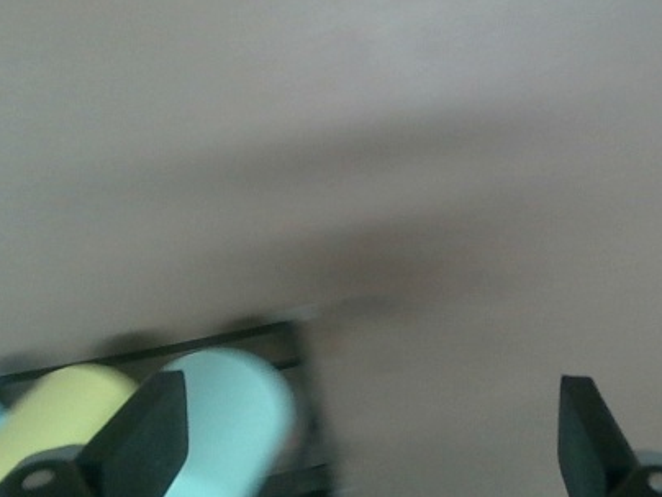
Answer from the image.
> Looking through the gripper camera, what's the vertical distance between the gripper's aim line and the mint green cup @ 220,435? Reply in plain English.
Looks like 90 mm down.
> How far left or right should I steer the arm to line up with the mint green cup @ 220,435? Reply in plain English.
Around 85 mm left.
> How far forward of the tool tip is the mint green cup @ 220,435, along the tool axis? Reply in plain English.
That'd be 133 mm.
